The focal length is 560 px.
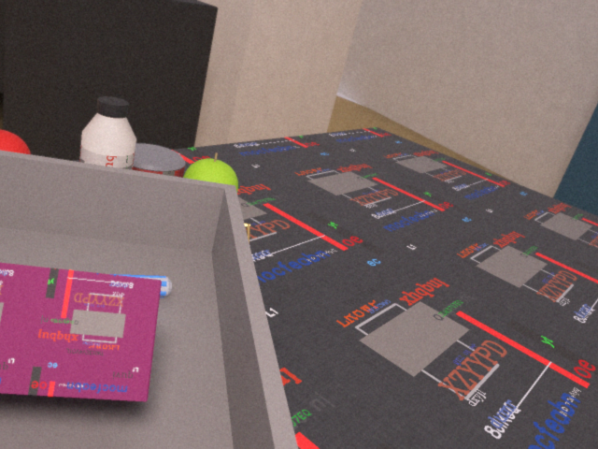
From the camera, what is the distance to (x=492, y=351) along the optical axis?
0.536m

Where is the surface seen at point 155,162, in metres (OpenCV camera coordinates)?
(-0.173, -0.075, 0.665)

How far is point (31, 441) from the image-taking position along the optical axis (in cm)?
31.4

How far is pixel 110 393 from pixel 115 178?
279 mm

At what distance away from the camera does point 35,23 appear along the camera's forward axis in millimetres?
1427

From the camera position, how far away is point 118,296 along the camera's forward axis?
0.288m

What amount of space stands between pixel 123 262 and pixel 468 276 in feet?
1.311

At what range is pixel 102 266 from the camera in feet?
1.620

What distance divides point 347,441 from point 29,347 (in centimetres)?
21.9

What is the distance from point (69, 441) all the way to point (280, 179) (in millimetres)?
548

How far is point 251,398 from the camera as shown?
0.319 metres

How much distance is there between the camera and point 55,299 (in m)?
0.278

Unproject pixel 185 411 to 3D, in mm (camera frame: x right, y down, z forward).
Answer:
(-75, 123, 365)

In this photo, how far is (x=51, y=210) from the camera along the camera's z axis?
1.679ft

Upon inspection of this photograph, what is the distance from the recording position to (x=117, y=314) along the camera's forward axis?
0.285m

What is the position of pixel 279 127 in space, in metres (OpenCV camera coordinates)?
(-0.097, -0.483, 2.786)
